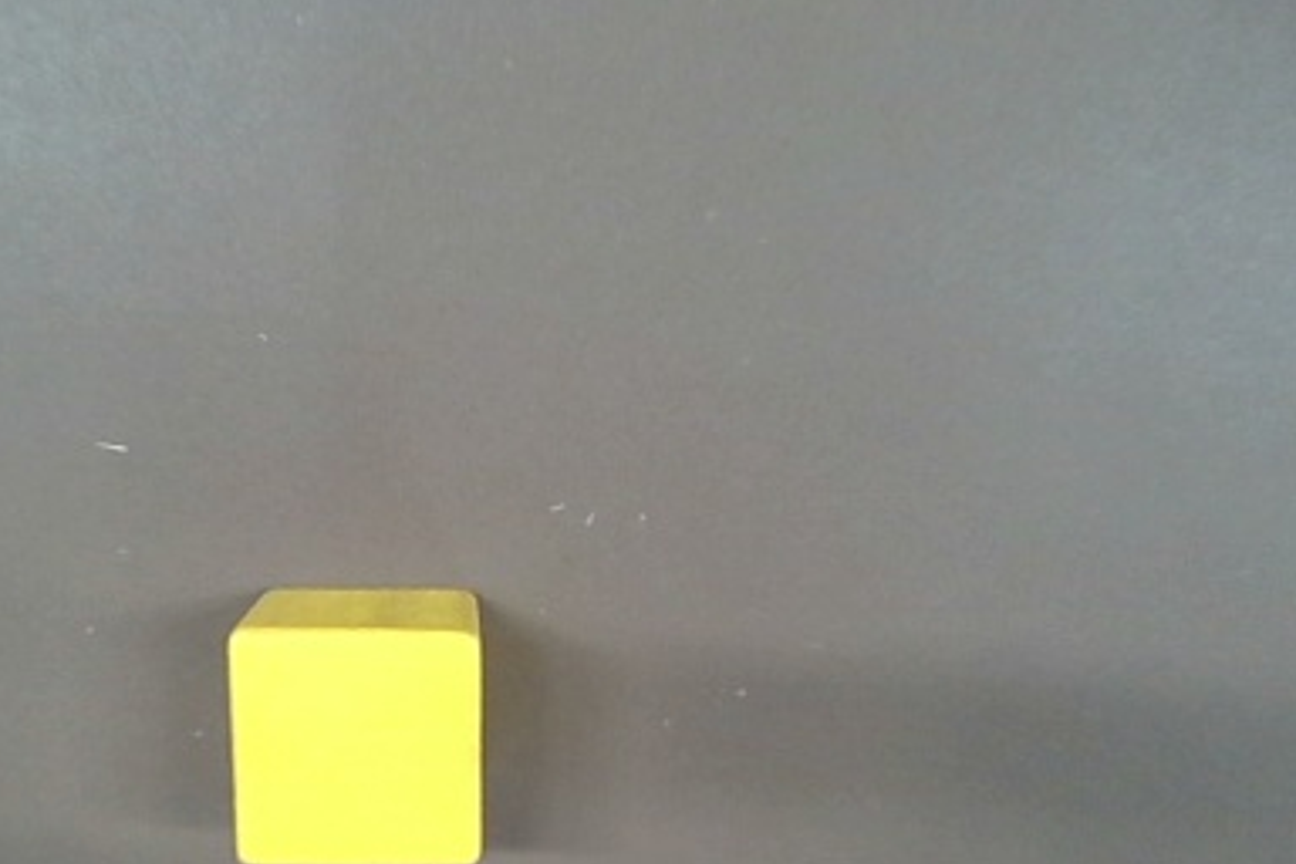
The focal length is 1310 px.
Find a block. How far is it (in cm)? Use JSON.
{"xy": [352, 680], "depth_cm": 24.6}
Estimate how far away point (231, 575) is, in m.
0.300
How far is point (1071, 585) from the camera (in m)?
0.293
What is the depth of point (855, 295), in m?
0.283
